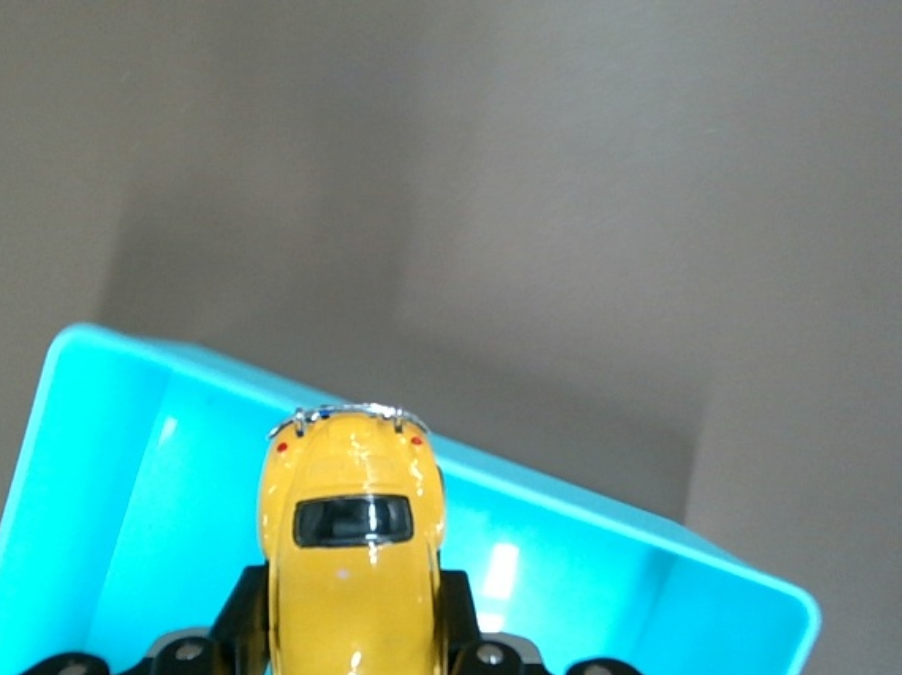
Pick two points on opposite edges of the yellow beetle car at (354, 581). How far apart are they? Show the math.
Actual span ≈ 3.9 cm
Edges: (270, 582), (439, 581)
Span in the image = √((439 - 270)² + (582 - 581)²) = 169 px
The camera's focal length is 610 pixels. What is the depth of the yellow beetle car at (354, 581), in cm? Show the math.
Depth = focal length · actual span / span in the image = 610 · 3.9 / 169 = 14.1 cm
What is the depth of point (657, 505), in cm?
33.3
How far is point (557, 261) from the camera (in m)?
0.32
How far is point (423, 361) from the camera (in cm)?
33.1
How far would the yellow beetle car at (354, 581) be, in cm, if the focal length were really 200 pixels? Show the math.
Depth = focal length · actual span / span in the image = 200 · 3.9 / 169 = 4.6 cm
